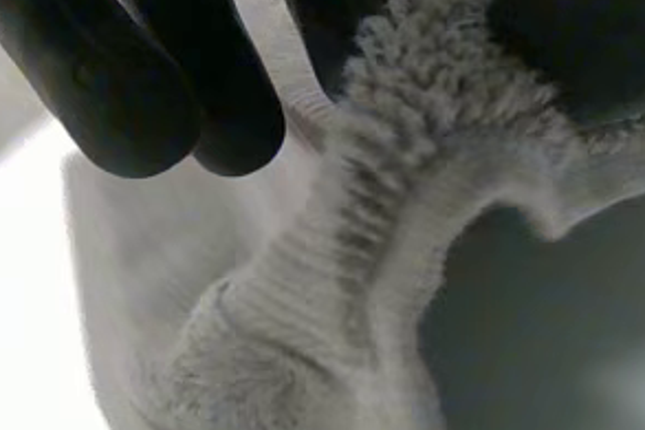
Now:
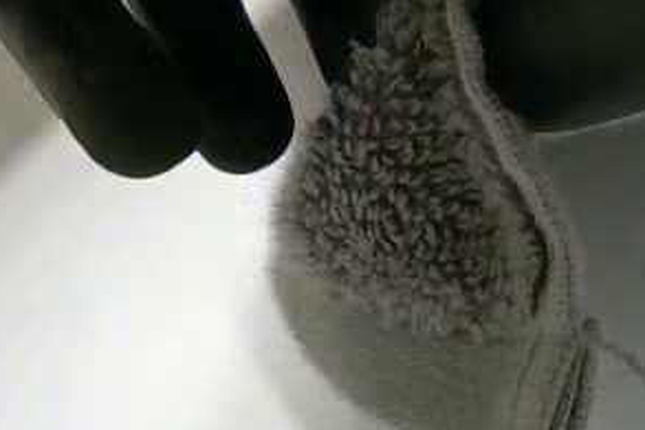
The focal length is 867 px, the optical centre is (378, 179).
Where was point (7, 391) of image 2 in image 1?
out of view
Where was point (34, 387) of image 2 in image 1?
out of view
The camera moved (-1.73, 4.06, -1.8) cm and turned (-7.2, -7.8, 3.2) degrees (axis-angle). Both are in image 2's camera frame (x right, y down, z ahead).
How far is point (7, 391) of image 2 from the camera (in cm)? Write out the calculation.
Same point in image 1: out of view, so can't triangulate
Depth by eye ~ 36.2 cm
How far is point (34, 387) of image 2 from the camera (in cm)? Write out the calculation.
Same point in image 1: out of view, so can't triangulate
Depth by eye ~ 34.8 cm
